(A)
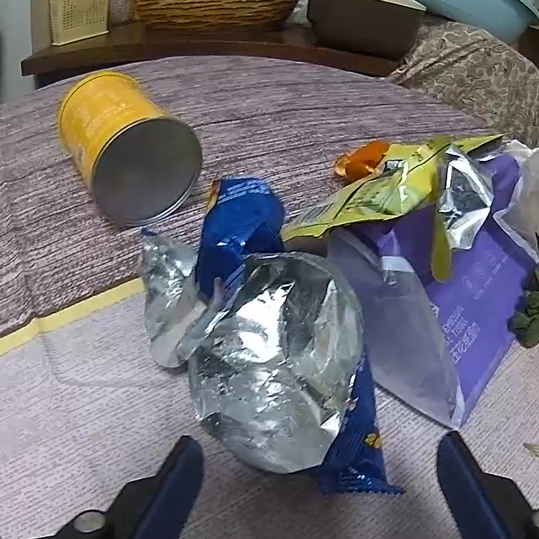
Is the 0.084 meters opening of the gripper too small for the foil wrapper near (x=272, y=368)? no
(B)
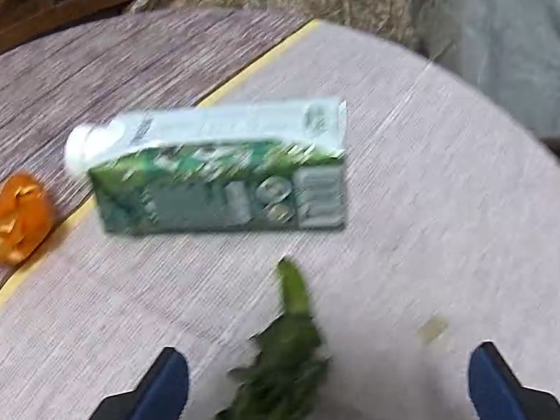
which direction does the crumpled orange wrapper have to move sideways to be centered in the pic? right
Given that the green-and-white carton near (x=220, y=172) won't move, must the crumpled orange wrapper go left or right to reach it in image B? right
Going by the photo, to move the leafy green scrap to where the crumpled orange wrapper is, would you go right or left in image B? left
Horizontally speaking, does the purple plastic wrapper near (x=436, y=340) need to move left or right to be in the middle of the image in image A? left
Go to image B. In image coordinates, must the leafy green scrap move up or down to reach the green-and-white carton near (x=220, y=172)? up
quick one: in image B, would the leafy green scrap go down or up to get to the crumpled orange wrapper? up
